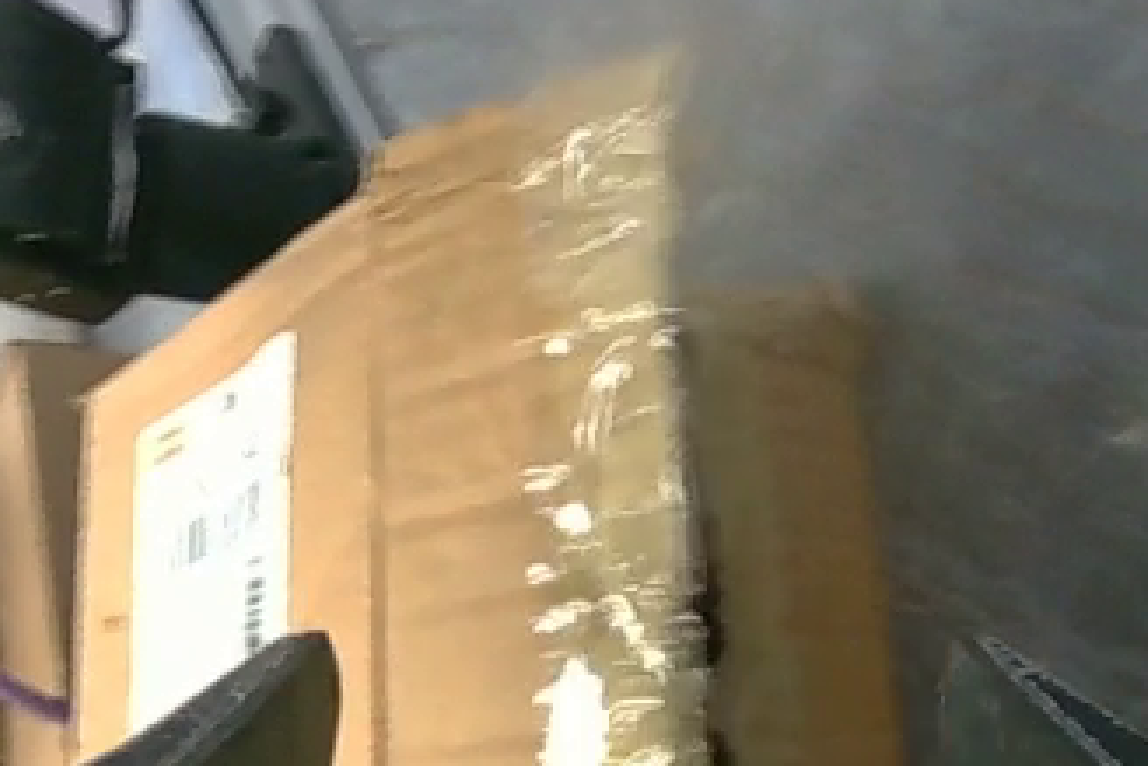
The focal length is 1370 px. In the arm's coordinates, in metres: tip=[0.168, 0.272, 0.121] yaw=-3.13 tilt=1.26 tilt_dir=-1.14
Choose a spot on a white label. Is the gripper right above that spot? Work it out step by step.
White label: at (211, 585)
Going straight down, the gripper lands at: (700, 668)
Offset right in the image ≈ -0.122 m
Offset up in the image ≈ 0.018 m
Image right, in the arm's axes = (cos(yaw), sin(yaw)) = (cos(-3.13), sin(-3.13)) = (-1.000, -0.012)
Image up, in the arm's axes = (-sin(yaw), cos(yaw)) = (0.012, -1.000)
Move = offset right × image right + offset up × image up = -0.122 × (-1.000, -0.012) + 0.018 × (0.012, -1.000) = (0.122, -0.017) m
Target = tip + move = (0.168, 0.272) + (0.122, -0.017) = (0.290, 0.255) m
Length of the move = √(0.122² + (-0.017)²) = 0.123 m
Lined up (within 0.02 m)? 0.123 ≥ 0.02, so no
